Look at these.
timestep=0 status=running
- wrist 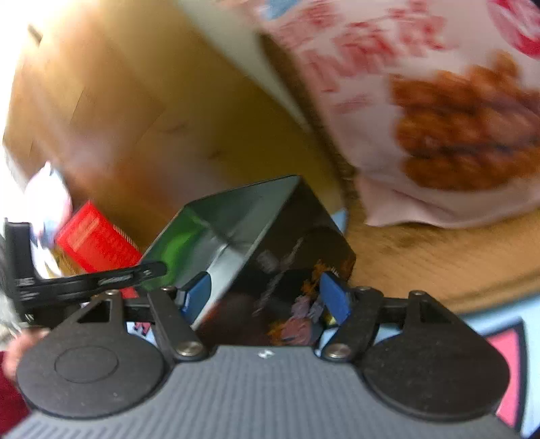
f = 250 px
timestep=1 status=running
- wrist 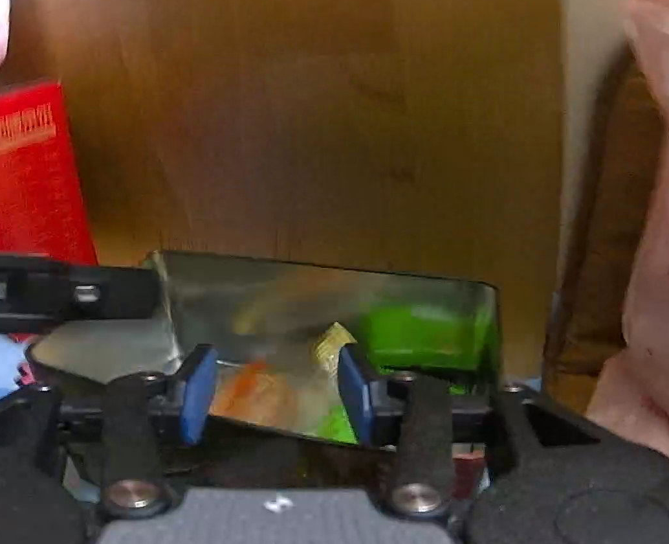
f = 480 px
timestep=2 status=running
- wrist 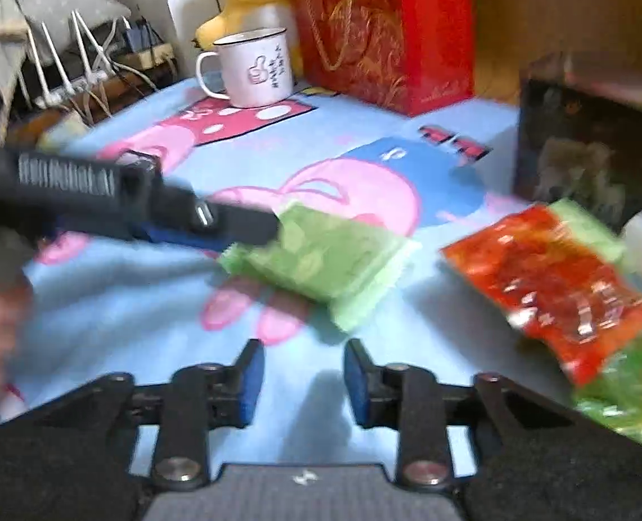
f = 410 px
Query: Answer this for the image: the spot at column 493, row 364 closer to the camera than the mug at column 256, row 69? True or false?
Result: True
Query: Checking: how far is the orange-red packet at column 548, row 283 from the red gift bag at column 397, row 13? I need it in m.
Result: About 0.288 m
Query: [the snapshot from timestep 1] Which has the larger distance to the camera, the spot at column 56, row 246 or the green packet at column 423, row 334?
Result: The spot at column 56, row 246
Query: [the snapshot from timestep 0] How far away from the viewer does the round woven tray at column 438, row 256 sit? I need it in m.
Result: About 0.131 m
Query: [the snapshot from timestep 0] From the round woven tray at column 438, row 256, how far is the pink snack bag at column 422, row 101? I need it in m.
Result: About 0.096 m
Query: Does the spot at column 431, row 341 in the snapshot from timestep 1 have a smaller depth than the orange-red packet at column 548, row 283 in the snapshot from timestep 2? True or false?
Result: False
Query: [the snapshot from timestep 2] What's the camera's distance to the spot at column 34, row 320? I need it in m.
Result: About 0.227 m
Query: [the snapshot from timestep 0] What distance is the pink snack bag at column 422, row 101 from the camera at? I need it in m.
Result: About 0.114 m
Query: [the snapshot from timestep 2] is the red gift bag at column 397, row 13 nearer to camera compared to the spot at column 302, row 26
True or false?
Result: True
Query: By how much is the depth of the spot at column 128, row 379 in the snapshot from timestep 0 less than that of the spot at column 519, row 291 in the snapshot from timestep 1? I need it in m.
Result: 0.260 m
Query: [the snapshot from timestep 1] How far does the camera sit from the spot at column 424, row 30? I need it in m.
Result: About 0.233 m
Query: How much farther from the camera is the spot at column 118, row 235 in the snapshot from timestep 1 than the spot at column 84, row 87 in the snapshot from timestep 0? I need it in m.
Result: 0.158 m
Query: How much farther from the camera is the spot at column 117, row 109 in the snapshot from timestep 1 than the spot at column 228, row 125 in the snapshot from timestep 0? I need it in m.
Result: 0.093 m
